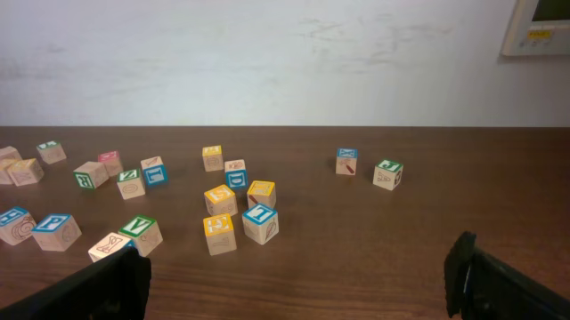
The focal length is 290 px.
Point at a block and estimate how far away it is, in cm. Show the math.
Pixel: (218, 226)
Edges: (215, 215), (224, 252)
Size in pixels = sqrt((224 - 215)^2 + (252 - 215)^2) = 38 px
Physical size: about 4.2 cm
Depth = focal length * physical size / size in pixels = 290 * 4.2 / 38 = 32.1 cm
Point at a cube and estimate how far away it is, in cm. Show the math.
Pixel: (260, 217)
Edges: (245, 212), (276, 233)
Size in pixels = sqrt((276 - 245)^2 + (233 - 212)^2) = 37 px
Physical size: about 4.4 cm
Depth = focal length * physical size / size in pixels = 290 * 4.4 / 37 = 34.5 cm
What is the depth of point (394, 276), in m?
0.287
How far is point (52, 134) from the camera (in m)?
0.647
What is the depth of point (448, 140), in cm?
54.3
